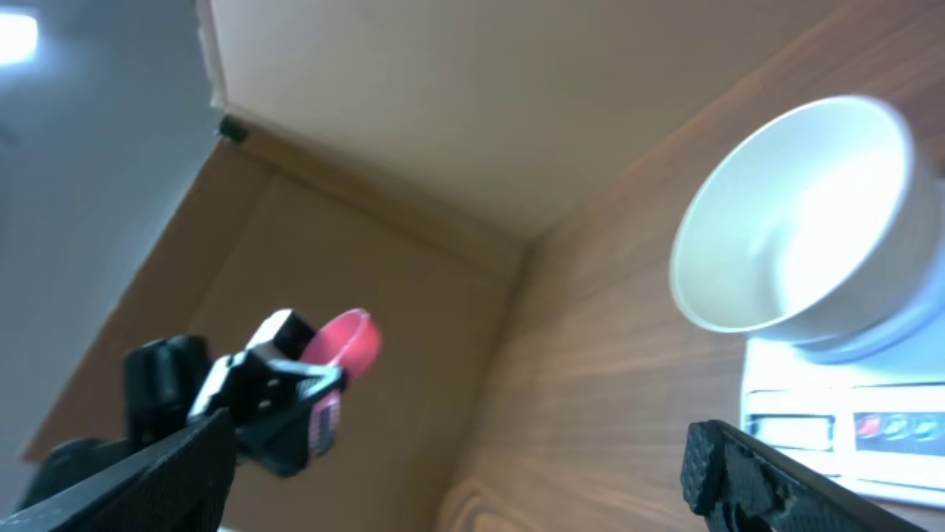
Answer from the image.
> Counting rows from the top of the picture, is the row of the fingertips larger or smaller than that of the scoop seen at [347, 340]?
Larger
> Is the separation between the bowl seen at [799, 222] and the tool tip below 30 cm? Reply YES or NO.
NO
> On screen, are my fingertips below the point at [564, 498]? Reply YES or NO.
NO
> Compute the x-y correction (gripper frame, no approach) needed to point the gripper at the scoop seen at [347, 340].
Left by 11.1 cm / down by 17.2 cm
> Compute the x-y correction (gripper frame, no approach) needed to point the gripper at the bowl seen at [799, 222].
Right by 25.3 cm / down by 5.0 cm
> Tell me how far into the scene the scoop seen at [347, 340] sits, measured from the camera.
43.5 cm
